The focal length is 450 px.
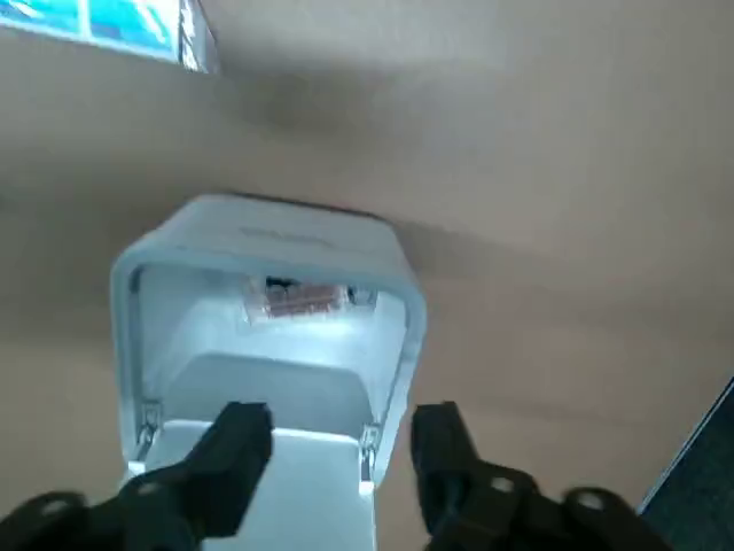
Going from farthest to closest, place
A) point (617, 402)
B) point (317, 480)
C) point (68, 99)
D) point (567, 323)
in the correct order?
point (617, 402) → point (567, 323) → point (68, 99) → point (317, 480)

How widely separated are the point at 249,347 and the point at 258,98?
18.0 centimetres

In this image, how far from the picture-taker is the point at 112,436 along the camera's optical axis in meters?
0.387

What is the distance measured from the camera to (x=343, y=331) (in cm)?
34.2

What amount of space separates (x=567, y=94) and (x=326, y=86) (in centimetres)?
15.4

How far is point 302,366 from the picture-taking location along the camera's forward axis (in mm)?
342

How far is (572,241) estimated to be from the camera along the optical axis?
32.8cm

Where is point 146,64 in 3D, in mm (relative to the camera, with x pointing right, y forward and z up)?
(-134, 263, 129)

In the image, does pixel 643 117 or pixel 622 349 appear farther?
pixel 622 349

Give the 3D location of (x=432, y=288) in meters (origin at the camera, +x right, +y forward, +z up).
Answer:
(0.048, 0.339, -0.006)

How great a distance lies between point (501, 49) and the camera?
0.269 m

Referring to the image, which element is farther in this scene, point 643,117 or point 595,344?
point 595,344

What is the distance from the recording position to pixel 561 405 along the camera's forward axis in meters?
0.398

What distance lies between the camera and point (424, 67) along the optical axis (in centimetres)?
27.2

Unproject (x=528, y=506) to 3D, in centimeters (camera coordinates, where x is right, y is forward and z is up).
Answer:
(3.3, 9.3, -4.8)

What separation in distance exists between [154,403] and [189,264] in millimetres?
104

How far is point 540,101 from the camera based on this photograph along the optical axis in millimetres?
284

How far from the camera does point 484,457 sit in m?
0.421

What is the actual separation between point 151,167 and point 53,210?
77 millimetres

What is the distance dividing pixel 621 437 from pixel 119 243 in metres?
0.465

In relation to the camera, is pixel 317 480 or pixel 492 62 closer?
pixel 317 480

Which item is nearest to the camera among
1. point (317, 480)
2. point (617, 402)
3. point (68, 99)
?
point (317, 480)

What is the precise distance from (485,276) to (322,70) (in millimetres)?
183
